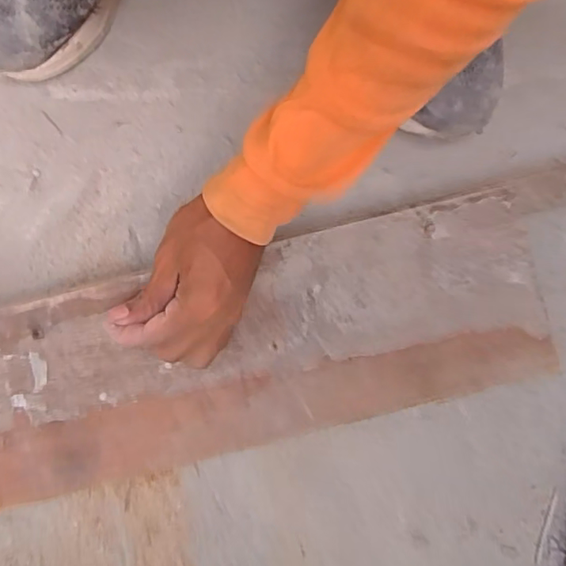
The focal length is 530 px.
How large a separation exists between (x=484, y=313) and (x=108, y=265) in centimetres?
29.2

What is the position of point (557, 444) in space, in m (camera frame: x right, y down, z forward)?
(0.200, 0.116, 0.467)

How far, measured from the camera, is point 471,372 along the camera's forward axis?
1.451ft

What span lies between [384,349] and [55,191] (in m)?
0.29

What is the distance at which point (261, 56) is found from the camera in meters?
0.47

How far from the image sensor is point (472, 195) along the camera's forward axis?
434mm

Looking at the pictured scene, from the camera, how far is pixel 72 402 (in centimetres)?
38.9

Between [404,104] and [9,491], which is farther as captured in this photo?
[9,491]

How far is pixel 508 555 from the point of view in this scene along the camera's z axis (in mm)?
450

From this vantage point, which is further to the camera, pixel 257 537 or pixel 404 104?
pixel 257 537

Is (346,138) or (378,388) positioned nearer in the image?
(346,138)

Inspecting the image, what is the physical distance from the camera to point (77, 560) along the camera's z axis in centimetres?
40.1

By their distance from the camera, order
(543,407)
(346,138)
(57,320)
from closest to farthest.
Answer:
(346,138), (57,320), (543,407)

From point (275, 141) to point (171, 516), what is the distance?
0.29m

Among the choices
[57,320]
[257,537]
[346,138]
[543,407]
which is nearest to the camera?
[346,138]

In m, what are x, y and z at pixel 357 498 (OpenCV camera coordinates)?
(0.049, 0.155, 0.439)

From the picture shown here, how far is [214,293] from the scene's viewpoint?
1.066ft

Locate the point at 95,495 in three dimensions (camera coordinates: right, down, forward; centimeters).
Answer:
(-14.4, 15.6, 40.6)

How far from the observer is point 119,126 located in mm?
435

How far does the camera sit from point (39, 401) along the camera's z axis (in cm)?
38.5

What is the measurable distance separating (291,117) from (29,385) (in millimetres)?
270

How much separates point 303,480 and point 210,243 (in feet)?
0.69

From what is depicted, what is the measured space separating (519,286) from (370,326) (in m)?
0.12
